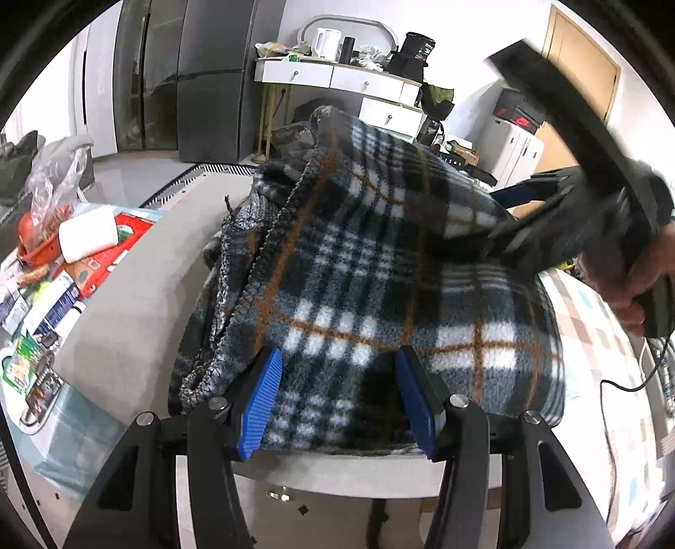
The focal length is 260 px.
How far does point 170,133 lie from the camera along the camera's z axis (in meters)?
1.330

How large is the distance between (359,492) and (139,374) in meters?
0.154

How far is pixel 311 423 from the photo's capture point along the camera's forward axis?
0.337ft

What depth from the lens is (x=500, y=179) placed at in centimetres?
128.4

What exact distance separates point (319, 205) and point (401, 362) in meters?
0.087

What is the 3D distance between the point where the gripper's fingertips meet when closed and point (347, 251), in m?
0.054

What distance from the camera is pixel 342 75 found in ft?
3.436

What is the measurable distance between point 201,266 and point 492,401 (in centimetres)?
23.0

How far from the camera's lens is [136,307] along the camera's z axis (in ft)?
0.525

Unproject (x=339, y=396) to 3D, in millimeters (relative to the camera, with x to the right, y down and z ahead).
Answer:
(3, 48, 107)

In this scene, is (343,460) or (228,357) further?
(343,460)

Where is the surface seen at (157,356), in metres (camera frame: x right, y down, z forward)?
(-0.119, 0.046, 0.140)

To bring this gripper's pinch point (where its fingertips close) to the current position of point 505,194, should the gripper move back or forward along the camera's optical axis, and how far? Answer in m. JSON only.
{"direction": "forward", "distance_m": 0.036}

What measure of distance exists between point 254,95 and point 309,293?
1675mm

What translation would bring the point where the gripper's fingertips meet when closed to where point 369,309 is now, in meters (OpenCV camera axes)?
(0.018, -0.024, -0.005)

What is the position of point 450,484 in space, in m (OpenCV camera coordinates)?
(0.027, 0.045, 0.042)

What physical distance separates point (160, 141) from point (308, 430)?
7.019 feet

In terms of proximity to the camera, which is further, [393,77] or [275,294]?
[393,77]

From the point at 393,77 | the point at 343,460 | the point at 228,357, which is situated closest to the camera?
the point at 228,357

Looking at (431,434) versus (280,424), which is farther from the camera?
(280,424)

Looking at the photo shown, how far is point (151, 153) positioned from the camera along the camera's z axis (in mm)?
1507

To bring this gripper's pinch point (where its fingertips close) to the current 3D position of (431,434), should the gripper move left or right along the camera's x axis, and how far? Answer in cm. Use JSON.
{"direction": "right", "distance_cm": 2.9}

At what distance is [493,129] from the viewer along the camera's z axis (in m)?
1.261

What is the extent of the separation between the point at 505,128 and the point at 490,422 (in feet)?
5.864

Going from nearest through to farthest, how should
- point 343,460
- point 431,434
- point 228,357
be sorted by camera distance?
point 431,434 → point 228,357 → point 343,460

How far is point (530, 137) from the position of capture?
3.331 ft

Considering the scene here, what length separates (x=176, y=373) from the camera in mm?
98
